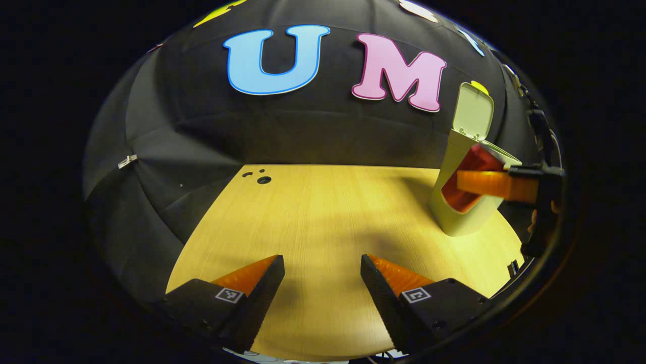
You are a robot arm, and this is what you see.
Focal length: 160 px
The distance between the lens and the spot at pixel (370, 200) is 49.1 cm.
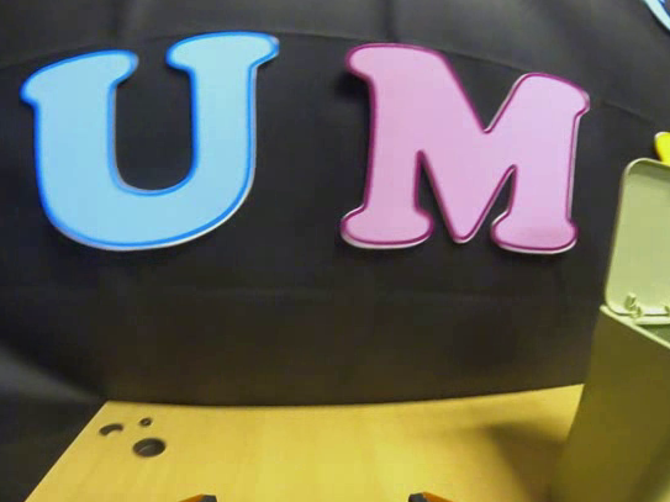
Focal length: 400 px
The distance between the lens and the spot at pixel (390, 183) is 49.9 cm.
